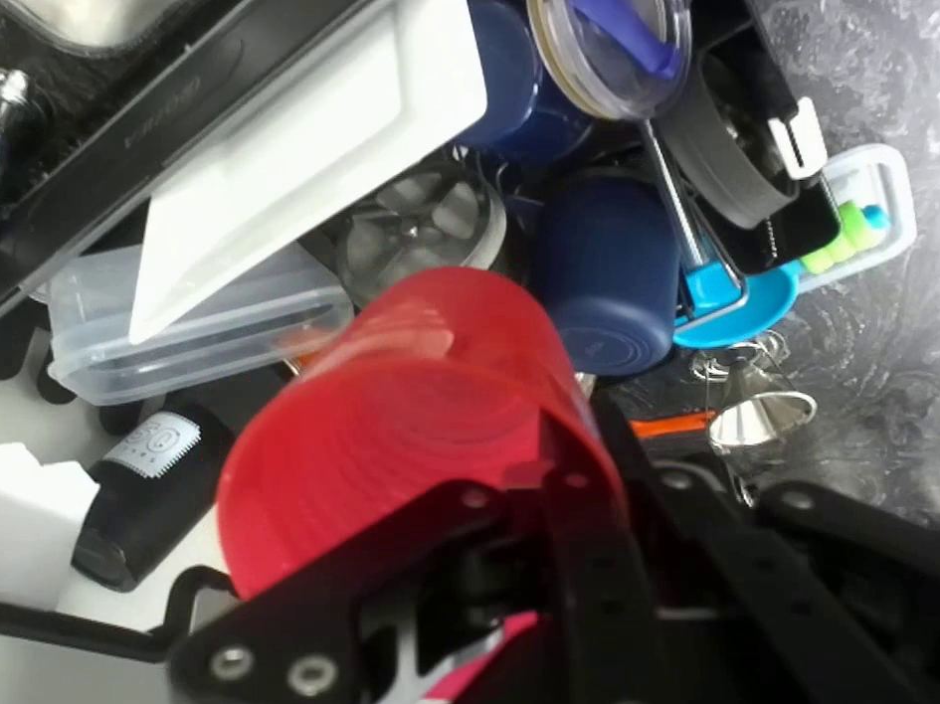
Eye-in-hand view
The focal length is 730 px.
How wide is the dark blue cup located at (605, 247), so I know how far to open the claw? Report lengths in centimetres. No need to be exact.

Approx. 9 centimetres.

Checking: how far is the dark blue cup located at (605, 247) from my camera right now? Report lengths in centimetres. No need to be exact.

Approx. 42 centimetres.

